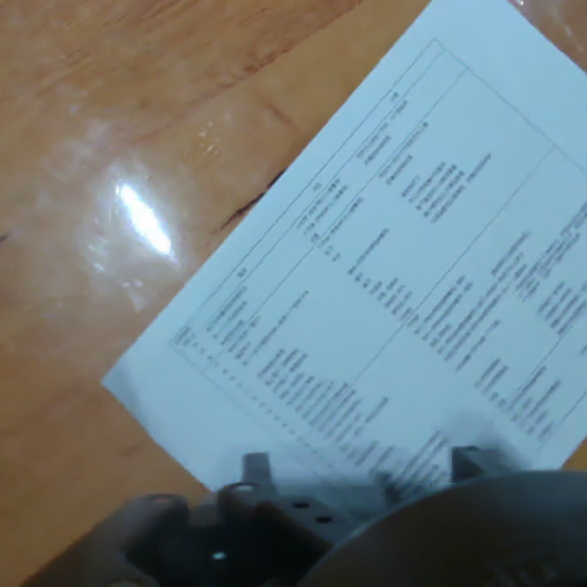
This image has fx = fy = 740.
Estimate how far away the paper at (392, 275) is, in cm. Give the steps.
Physical size ≈ 21.0 cm
Endpoints: (280, 178), (581, 439)
Apparent size = sqrt((581 - 280)^2 + (439 - 178)^2) = 398 px
Distance = focal length * physical size / apparent size = 740 * 21.0 / 398 = 39.0 cm
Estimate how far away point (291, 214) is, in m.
0.39
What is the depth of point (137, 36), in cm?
38.7
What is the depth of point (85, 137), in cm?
38.2
